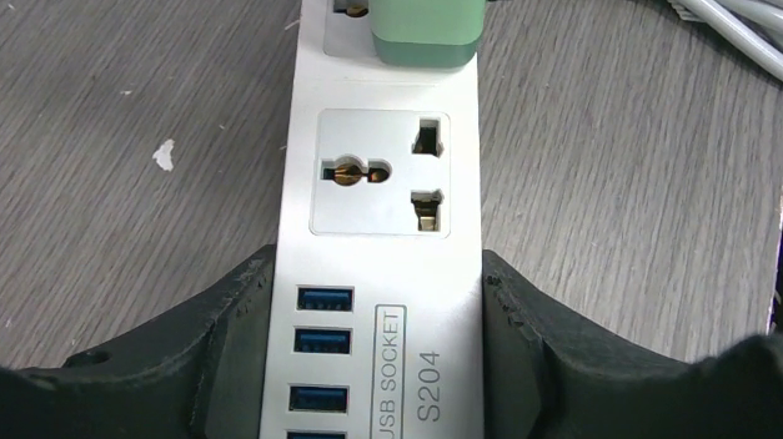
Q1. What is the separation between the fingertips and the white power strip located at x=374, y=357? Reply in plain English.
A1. The white power strip located at x=374, y=357 is located 35mm from the end effector's fingertips.

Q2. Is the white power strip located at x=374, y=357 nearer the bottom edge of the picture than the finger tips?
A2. Yes.

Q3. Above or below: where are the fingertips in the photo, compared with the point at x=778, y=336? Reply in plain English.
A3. The fingertips appear above the point at x=778, y=336 in the photo.

